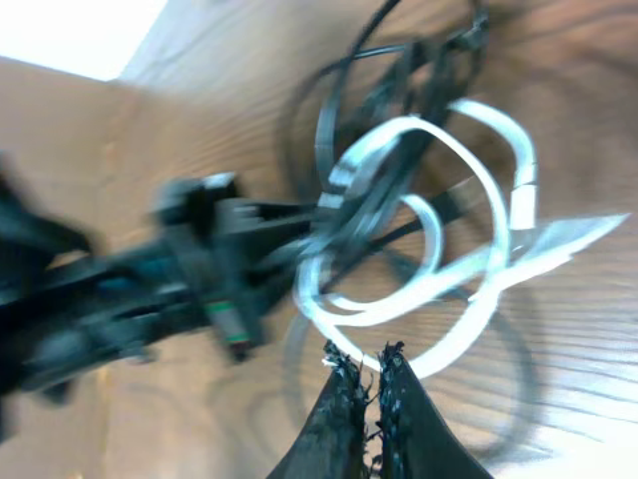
- For my depth test, please say which of point <550, 210> and point <88, 370> is the farther object.
- Point <88, 370>
- Along the viewing direction, how far away is point <519, 214>?
- 8.0 inches
- Where along the depth axis is point <496, 331>, counting from the camera?
- 8.3 inches
- What's the z-distance of point <529, 333> from the camera?
- 7.8 inches
- From where this photo was taken, how far away is point <550, 184>?
- 7.5 inches
